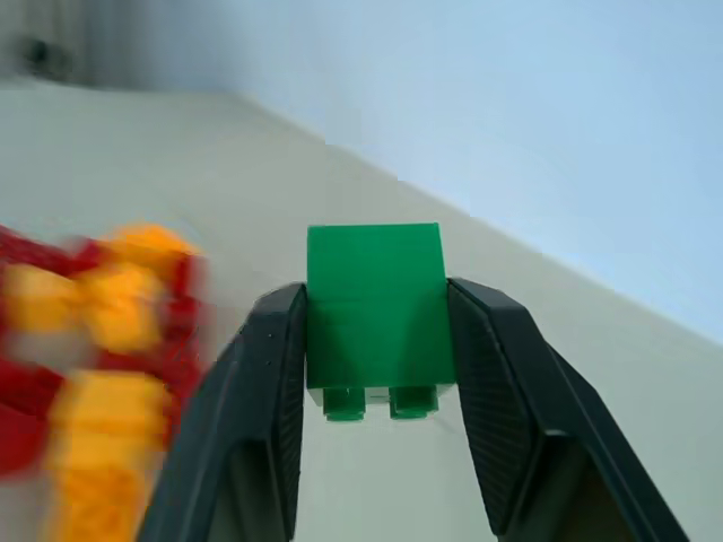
Distance from camera to the point at (520, 479): does it exceed 3 centimetres? yes
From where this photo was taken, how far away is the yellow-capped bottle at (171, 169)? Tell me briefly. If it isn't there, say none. none
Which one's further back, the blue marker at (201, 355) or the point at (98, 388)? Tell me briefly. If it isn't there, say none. none
Need depth of the point at (345, 349) from the camera. Tell me briefly. Looks like 9.2 centimetres.
Give a pixel on any block, and its distance along the optical axis in cm. If it isn't there, say none. (374, 317), 9.4 centimetres
